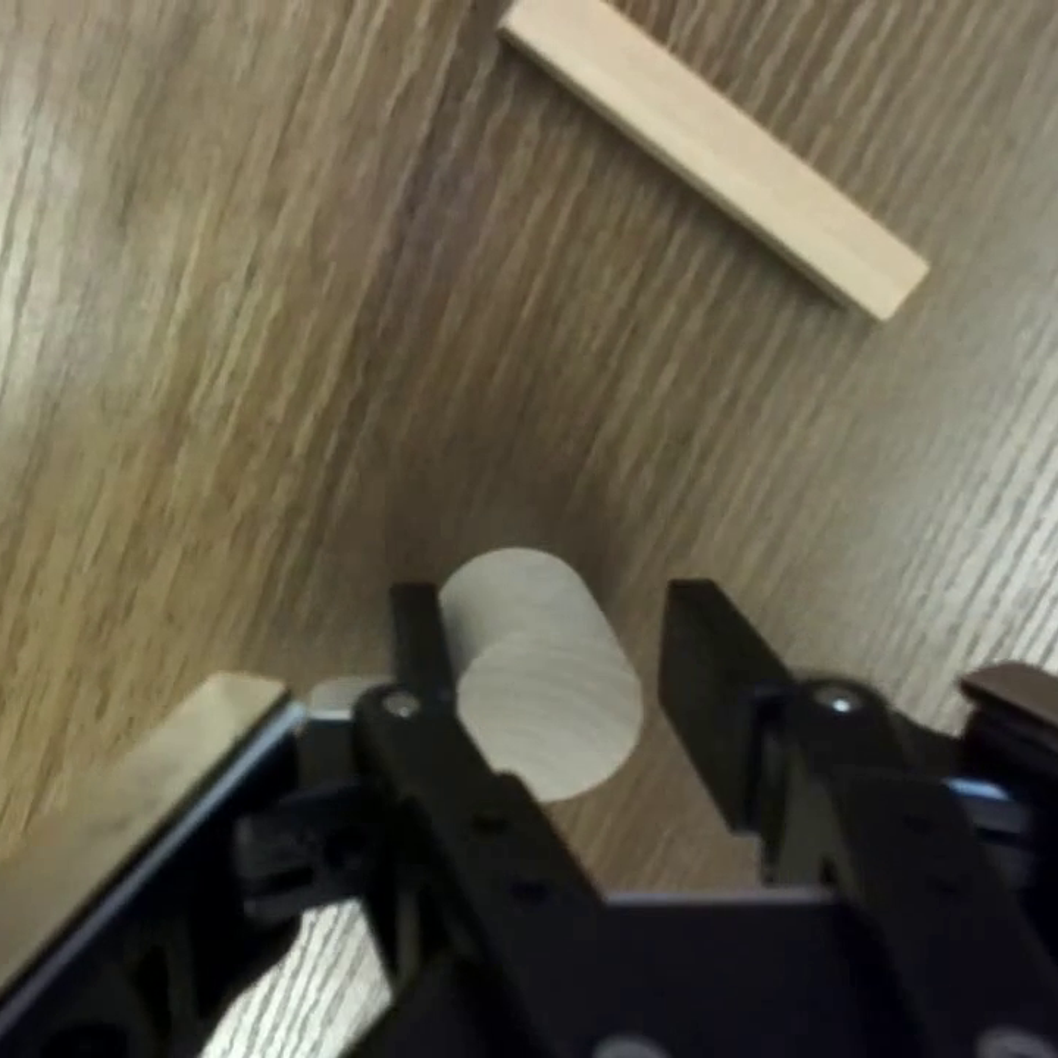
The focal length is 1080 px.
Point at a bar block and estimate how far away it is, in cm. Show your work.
Location: (725, 155)
Endpoints: (686, 179), (742, 110)
Span in pixels = sqrt((742 - 686)**2 + (179 - 110)**2) = 89 px
True span ~ 1.2 cm
Distance = focal length * true span / span in pixels = 1080 * 1.2 / 89 = 14.6 cm
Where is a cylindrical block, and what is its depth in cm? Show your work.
Location: (551, 716)
Endpoints: (471, 560), (600, 785)
Span in pixels = sqrt((600 - 471)**2 + (785 - 560)**2) = 259 px
True span ~ 4.2 cm
Distance = focal length * true span / span in pixels = 1080 * 4.2 / 259 = 17.5 cm
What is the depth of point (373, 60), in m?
0.160
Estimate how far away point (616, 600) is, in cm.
19.0
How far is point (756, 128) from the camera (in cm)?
15.0
